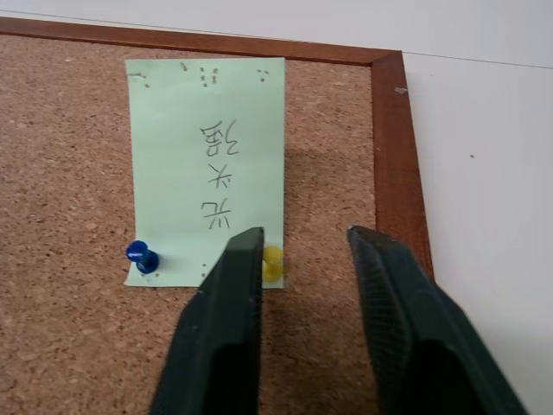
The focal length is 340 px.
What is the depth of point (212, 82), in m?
0.11
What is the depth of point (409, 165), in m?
0.14
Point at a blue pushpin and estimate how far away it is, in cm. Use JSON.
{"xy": [141, 257], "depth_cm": 10.1}
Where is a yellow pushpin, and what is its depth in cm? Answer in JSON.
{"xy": [272, 262], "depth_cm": 10.4}
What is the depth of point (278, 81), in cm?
11.2
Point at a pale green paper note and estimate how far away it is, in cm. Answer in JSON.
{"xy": [205, 169], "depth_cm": 11.5}
